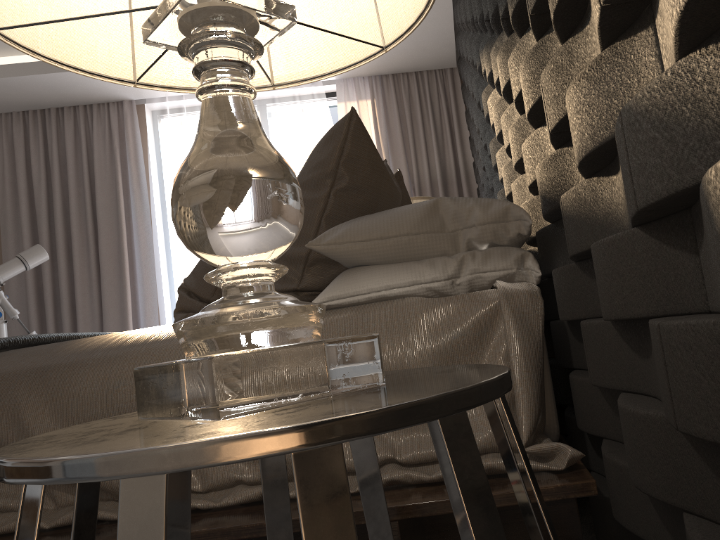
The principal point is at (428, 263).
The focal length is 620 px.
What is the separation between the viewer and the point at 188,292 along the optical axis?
190 centimetres

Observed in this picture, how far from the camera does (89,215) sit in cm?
442

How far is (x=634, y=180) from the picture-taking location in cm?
56

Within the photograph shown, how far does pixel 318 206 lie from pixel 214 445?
126cm

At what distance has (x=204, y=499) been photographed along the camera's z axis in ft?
3.60

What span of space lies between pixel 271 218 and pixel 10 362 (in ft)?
3.50

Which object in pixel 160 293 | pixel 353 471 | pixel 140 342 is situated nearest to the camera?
pixel 353 471

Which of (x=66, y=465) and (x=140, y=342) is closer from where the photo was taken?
(x=66, y=465)

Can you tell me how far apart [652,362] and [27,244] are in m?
4.77

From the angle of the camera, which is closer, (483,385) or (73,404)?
(483,385)

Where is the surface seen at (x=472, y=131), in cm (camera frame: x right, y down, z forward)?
(29, -85, 400)

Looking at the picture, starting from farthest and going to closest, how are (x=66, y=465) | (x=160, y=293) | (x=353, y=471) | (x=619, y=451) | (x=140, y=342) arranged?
(x=160, y=293) → (x=140, y=342) → (x=353, y=471) → (x=619, y=451) → (x=66, y=465)

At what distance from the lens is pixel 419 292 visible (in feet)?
4.09

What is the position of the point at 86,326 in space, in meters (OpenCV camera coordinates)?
(-2.37, 0.44, 4.30)

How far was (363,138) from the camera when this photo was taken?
5.18 feet

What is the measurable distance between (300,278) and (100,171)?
3.62 meters

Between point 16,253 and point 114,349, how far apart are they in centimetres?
390

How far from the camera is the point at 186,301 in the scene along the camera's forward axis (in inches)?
73.7

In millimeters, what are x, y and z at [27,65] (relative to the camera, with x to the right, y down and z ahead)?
(-2605, -1288, 4021)

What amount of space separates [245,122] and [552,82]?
52 centimetres

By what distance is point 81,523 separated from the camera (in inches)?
24.4

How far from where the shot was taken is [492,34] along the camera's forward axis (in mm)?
1924

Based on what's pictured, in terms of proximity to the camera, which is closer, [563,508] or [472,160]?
[563,508]
